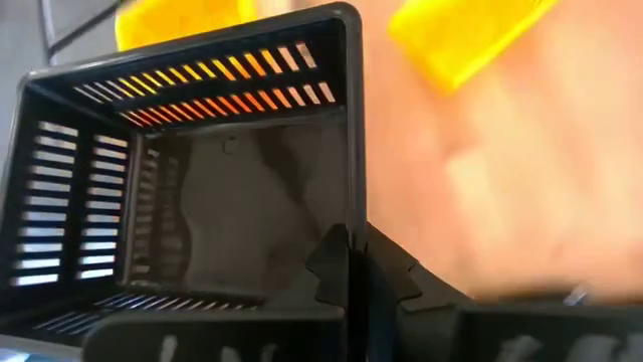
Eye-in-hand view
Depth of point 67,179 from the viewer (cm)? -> About 18.3 cm
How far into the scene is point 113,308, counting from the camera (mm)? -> About 173 mm
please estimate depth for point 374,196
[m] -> About 0.429 m
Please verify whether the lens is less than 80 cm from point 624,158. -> Yes
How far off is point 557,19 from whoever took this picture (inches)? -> About 14.3 in
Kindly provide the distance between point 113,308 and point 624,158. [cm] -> About 46.6 cm
